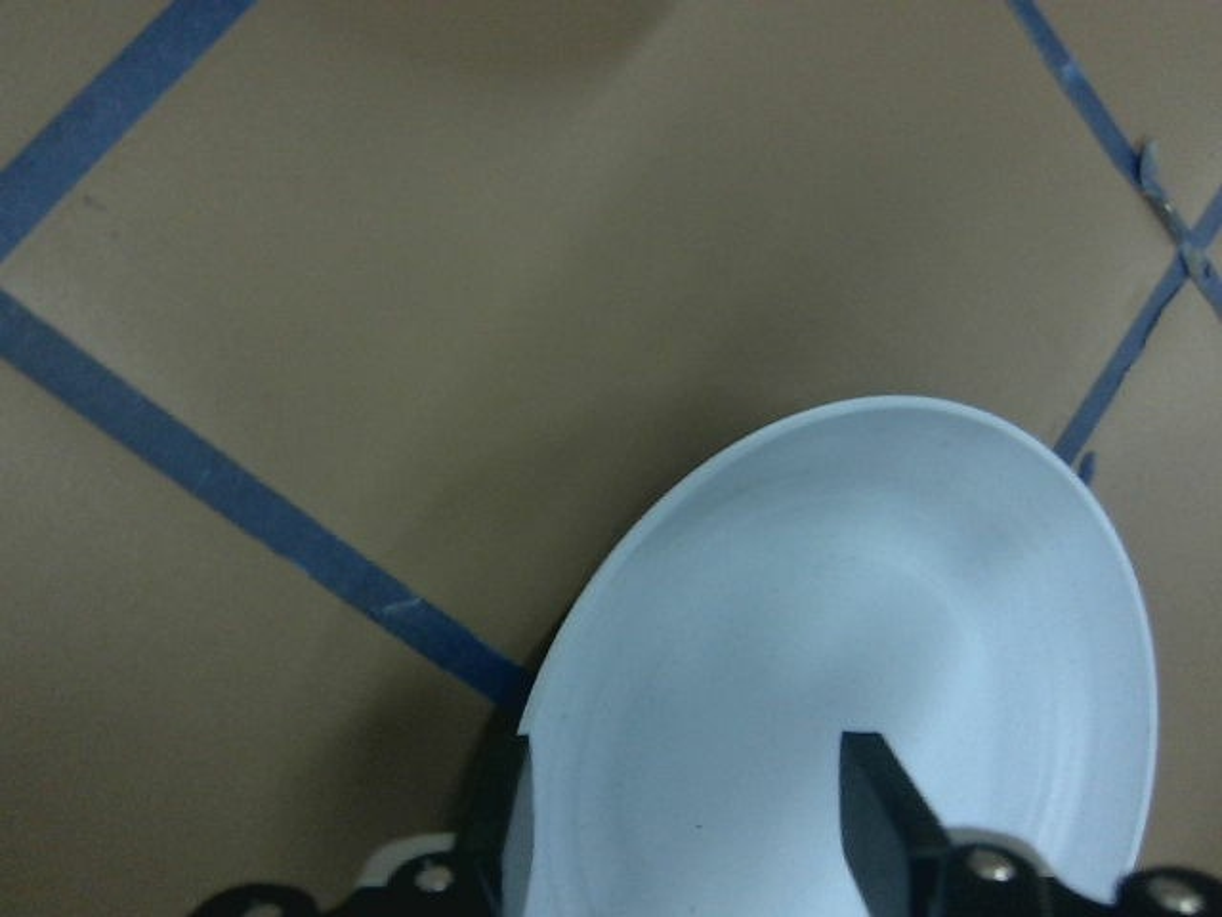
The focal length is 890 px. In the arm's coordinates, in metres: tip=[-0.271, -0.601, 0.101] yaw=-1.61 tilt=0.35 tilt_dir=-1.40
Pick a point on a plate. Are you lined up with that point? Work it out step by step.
Plate: pixel (888, 564)
Where the gripper would land: (605, 705)
Error right in the image ~ 0.085 m
Error up in the image ~ 0.025 m
Image right, in the arm's axes = (cos(yaw), sin(yaw)) = (cos(-1.61), sin(-1.61)) = (-0.039, -0.999)
Image up, in the arm's axes = (-sin(yaw), cos(yaw)) = (0.999, -0.039)
Move = error right * image right + error up * image up = 0.085 * (-0.039, -0.999) + 0.025 * (0.999, -0.039) = (0.022, -0.086) m
New position = tip + move = (-0.271, -0.601) + (0.022, -0.086) = (-0.249, -0.687) m
Length of the move = sqrt(0.022**2 + (-0.086)**2) = 0.089 m
Lined up (within 0.02 m)? 0.089 >= 0.02, so no
